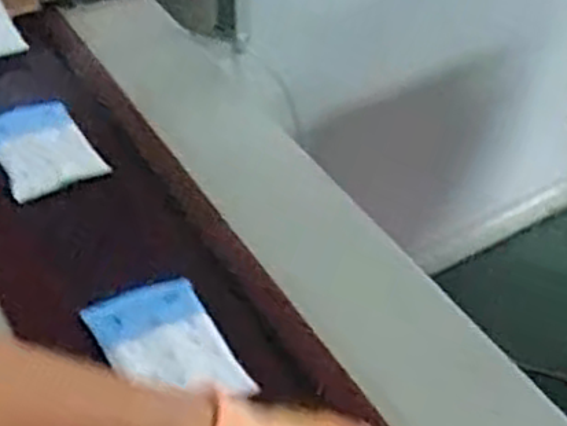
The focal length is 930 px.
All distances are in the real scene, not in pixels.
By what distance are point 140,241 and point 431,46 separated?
4.136ft

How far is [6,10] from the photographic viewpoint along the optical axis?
1.022m

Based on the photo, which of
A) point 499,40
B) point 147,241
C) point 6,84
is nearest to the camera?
point 147,241

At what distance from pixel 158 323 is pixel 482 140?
1.383 metres

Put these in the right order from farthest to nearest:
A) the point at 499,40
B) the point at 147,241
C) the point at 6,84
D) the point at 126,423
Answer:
1. the point at 499,40
2. the point at 6,84
3. the point at 147,241
4. the point at 126,423

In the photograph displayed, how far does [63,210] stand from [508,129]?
1.315 m

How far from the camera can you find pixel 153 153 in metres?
0.899

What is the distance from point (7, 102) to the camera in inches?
37.21

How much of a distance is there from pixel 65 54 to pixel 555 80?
3.745ft

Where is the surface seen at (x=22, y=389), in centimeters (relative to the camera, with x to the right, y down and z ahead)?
(-12.2, 8.2, 44.7)

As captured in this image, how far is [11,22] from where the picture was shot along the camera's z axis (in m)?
1.018

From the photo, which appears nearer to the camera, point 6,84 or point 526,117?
point 6,84

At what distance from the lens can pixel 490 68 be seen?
188.5 cm

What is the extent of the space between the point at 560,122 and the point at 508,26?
0.230 m

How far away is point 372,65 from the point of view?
79.05 inches

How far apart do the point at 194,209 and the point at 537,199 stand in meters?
1.280

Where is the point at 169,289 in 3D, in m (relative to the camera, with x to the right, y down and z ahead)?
(-0.090, 0.060, 0.745)

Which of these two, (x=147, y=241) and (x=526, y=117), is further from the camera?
(x=526, y=117)

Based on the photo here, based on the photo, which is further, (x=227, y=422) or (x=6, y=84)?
(x=6, y=84)

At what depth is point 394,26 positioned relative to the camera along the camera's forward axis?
75.34 inches

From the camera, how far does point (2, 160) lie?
0.859m

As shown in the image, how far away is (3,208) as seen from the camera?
82.9cm

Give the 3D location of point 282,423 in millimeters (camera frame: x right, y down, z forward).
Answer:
(0, 109, 485)
